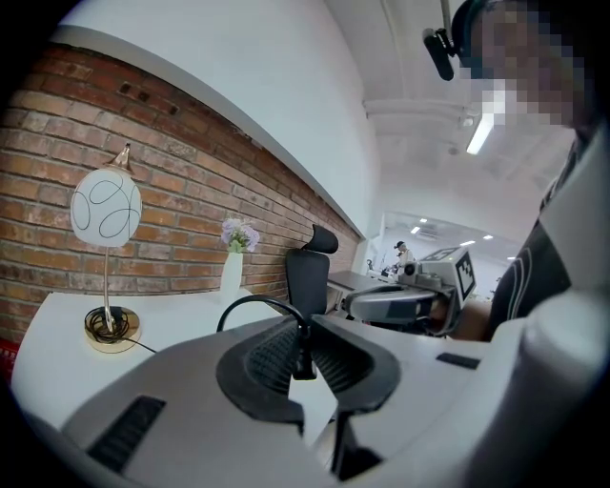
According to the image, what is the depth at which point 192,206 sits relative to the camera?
1.415 ft

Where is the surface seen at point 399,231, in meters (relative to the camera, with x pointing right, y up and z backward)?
(3.378, 0.457, -4.600)

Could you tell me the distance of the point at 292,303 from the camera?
809 mm

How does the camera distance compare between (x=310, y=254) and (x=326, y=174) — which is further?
(x=310, y=254)

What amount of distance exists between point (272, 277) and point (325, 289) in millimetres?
469

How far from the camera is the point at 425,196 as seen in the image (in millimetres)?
2200

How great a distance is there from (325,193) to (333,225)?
1.883 ft

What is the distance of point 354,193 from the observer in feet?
4.70

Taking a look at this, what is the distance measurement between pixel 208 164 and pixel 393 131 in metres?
2.53

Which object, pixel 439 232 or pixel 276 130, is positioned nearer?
pixel 276 130

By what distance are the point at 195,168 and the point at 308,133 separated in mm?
554

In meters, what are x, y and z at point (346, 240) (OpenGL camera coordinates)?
(0.599, 0.047, -2.036)

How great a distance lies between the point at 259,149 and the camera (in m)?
0.59

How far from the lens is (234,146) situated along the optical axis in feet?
1.63

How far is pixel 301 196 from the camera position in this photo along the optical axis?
0.95 metres

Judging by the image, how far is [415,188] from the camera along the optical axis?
230.8 centimetres

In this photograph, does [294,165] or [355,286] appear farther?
[355,286]

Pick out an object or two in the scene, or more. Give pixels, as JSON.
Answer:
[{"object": "cord", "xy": [253, 298]}]
